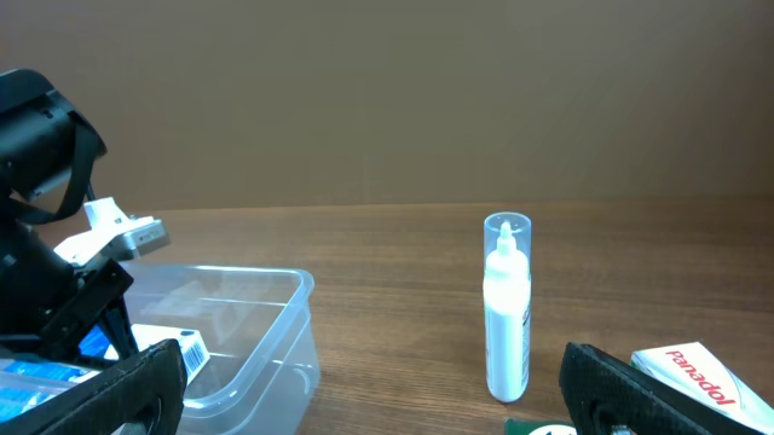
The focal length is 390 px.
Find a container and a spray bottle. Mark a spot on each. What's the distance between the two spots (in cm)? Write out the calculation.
Container: at (243, 303), depth ≈ 33.9 cm
Spray bottle: at (506, 225), depth ≈ 25.0 cm
Difference across the image ≈ 21.1 cm
Depth difference = 33.9 − 25.0 = 8.9 cm
Total distance = √(difference across the image² + depth difference²) = √(21.1² + 8.9²) = 22.9 cm
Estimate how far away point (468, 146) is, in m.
0.592
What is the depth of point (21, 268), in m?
0.232
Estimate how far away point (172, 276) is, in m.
0.346
